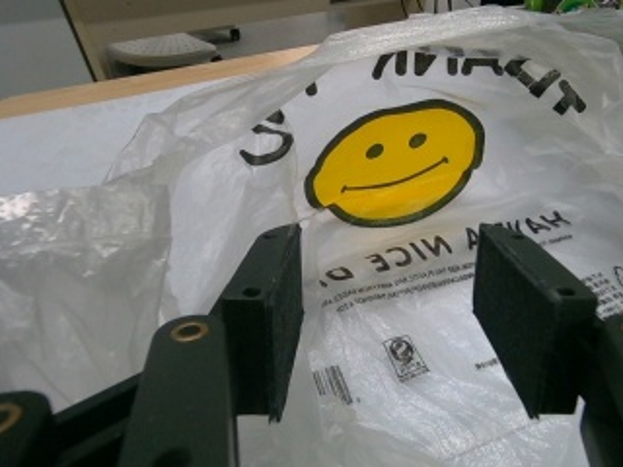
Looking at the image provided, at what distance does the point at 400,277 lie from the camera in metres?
0.236

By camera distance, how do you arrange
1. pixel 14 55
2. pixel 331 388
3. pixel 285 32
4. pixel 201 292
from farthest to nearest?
pixel 285 32
pixel 14 55
pixel 201 292
pixel 331 388

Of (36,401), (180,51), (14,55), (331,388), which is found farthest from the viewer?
(180,51)

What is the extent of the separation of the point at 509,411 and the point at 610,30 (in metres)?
0.187

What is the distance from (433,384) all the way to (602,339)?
0.467ft

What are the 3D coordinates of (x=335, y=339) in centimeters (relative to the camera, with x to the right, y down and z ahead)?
(1.3, 5.4, 21.3)

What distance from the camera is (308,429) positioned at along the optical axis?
0.598 ft

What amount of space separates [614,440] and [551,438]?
0.143 metres

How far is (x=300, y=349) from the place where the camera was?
210 millimetres

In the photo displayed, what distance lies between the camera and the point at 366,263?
0.797 feet

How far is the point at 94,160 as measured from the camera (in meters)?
0.339

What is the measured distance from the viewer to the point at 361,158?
0.254 meters

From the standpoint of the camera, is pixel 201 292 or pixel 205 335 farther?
pixel 201 292

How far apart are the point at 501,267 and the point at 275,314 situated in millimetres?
48

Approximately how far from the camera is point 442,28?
20.4 centimetres

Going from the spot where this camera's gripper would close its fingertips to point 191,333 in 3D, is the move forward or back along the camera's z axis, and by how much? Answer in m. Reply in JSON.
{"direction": "back", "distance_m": 0.043}

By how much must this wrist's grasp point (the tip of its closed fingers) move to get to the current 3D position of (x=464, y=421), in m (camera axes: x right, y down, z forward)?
(0.048, 0.076, 0.069)

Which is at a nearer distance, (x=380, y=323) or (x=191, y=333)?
(x=191, y=333)

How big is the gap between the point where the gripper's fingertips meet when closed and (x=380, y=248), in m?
0.142

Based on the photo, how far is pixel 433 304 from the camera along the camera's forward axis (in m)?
0.225

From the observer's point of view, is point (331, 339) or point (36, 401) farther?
point (331, 339)

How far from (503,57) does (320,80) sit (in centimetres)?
9.6

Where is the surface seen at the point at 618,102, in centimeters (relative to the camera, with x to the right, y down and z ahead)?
(15.7, -6.7, 20.3)

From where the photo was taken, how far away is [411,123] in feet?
0.799

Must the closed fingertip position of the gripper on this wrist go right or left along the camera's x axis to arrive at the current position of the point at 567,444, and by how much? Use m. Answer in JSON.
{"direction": "right", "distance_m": 0.091}

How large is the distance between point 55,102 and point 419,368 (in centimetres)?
43.0

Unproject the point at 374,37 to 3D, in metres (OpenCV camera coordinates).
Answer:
(0.031, -0.097, 0.207)
